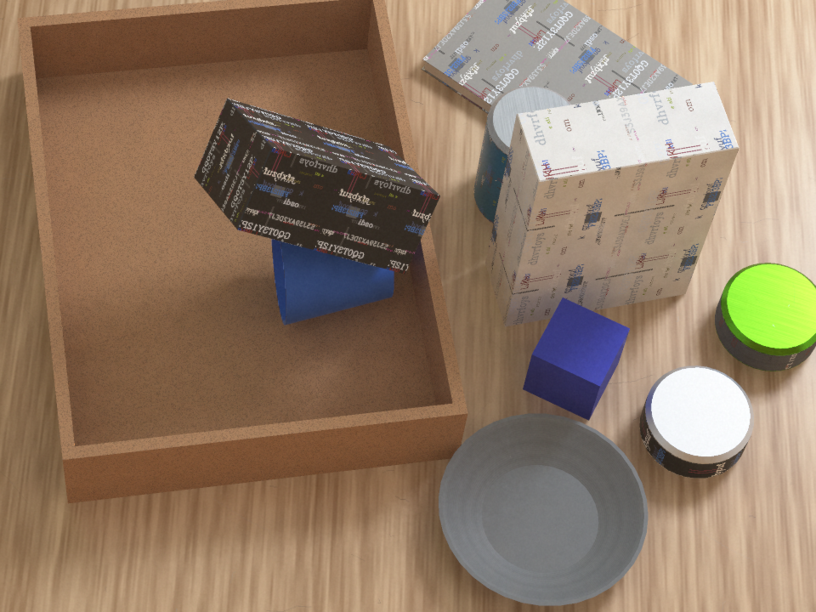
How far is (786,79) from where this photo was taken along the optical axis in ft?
6.428

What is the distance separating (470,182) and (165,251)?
26.0 cm

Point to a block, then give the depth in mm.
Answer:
(575,359), 1739 mm

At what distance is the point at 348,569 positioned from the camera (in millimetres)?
1700

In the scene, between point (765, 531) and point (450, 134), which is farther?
point (450, 134)

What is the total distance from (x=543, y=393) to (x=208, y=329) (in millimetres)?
268

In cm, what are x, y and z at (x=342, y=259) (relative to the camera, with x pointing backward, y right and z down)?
(-174.2, -5.1, -3.6)

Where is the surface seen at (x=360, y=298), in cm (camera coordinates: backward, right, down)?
(-176.2, -3.7, -0.6)

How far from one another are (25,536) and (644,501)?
0.467 m

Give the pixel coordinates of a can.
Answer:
(696, 422)

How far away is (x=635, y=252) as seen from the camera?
1.758 metres

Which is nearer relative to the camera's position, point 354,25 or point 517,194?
point 517,194

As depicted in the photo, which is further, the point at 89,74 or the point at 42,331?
the point at 89,74

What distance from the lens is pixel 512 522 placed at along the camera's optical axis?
1725 mm

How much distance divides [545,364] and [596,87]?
298 millimetres

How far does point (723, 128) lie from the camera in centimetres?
166.5

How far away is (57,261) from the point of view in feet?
5.934

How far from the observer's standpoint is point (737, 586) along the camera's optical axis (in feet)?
5.635

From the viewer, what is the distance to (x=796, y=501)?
175.7cm
